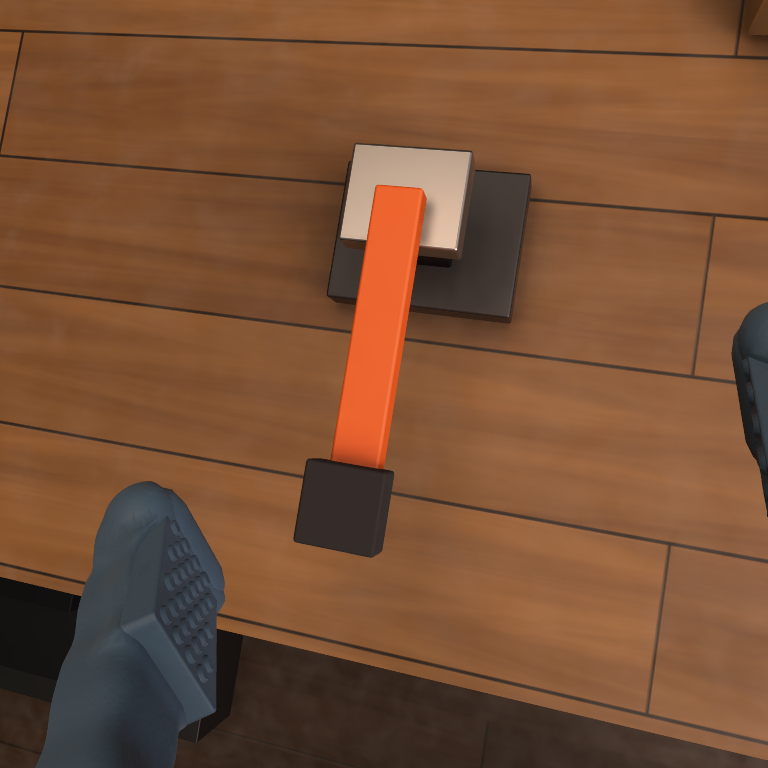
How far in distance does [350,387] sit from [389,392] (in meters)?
0.022

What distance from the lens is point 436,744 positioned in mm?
1211

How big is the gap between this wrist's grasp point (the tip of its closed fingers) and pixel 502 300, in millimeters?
359

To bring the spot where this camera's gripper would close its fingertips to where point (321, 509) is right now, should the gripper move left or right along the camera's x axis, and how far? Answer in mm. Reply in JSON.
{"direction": "left", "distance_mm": 45}

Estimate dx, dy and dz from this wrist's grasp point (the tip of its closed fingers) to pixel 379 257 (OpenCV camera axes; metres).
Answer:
(-0.015, -0.085, 0.266)

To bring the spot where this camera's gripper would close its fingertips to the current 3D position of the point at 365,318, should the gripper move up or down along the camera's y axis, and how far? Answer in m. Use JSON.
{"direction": "up", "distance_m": 0.051}

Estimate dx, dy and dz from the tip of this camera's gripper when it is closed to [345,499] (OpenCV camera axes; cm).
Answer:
(-3.3, 4.6, 24.1)

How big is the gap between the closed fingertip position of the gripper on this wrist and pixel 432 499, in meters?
0.374

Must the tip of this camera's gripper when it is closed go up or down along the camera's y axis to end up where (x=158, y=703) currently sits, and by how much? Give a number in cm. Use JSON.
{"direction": "down", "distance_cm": 3.2}

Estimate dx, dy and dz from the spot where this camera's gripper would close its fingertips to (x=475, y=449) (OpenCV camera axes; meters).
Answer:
(0.051, 0.031, 0.365)

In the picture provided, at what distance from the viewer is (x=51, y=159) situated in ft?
1.954

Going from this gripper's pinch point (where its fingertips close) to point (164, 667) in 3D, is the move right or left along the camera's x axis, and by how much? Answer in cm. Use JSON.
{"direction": "left", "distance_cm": 4.5}

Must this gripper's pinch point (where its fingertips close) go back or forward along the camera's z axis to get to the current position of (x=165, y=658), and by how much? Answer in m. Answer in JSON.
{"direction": "back", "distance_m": 0.027}

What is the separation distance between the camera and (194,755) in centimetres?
130.0

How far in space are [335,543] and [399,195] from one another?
0.193 metres

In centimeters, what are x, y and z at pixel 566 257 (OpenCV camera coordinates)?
(12.7, -8.8, 49.8)

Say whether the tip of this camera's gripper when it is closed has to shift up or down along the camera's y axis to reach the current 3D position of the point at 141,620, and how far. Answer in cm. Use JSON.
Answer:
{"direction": "down", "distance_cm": 2.0}

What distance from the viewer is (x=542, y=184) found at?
50.6cm

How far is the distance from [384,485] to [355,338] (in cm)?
8.4

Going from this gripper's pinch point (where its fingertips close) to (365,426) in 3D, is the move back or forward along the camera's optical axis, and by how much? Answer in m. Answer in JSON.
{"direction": "forward", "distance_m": 0.258}
